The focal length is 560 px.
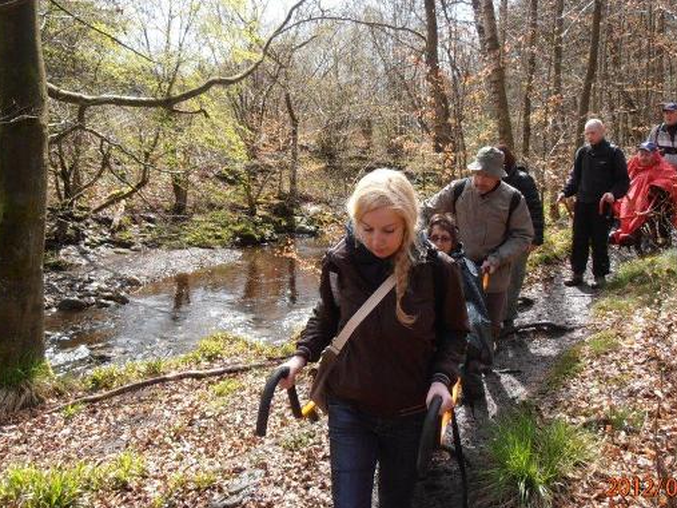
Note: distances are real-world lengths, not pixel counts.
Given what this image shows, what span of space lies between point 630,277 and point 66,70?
13336mm

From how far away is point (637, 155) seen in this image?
819 centimetres

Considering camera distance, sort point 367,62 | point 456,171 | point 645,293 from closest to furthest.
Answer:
point 645,293, point 456,171, point 367,62

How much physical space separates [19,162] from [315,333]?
585cm

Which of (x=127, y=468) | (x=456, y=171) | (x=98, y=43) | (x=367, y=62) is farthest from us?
(x=367, y=62)

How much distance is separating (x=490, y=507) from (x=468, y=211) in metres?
2.52

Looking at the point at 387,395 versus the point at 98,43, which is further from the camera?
the point at 98,43

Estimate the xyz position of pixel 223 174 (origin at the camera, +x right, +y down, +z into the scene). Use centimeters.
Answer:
(-441, -306, 2147)

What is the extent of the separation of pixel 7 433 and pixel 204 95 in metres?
11.6

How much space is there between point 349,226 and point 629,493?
94.5 inches

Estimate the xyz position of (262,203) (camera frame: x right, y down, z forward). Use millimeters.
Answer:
(-3188, -2111, 23447)

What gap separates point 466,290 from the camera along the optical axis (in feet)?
13.7

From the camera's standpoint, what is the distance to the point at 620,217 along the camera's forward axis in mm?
8175

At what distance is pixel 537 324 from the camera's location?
673 cm

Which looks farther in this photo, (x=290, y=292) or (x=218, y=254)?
(x=218, y=254)

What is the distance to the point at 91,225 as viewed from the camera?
19.3 meters

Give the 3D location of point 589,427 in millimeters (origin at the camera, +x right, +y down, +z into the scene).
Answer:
(1848, 1270, 4121)

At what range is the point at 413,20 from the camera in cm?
2811

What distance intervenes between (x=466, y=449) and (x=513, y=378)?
1525 millimetres

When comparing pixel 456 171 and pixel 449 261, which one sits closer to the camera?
pixel 449 261

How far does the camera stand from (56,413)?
699cm

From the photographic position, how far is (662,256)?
7.55 metres

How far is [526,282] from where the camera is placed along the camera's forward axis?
8.83m
